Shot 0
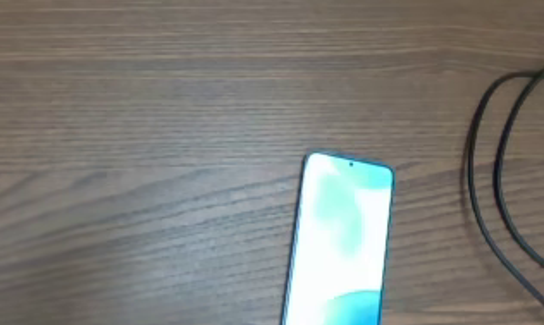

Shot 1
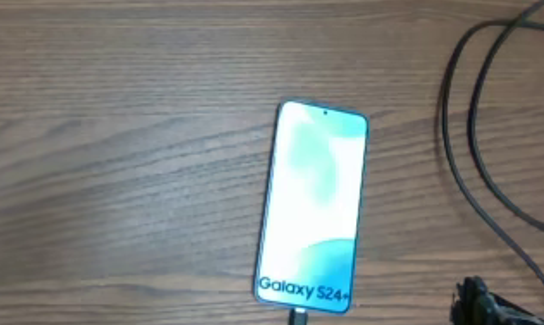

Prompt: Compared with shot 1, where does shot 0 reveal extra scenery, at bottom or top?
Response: Top

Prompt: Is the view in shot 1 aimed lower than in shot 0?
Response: Yes

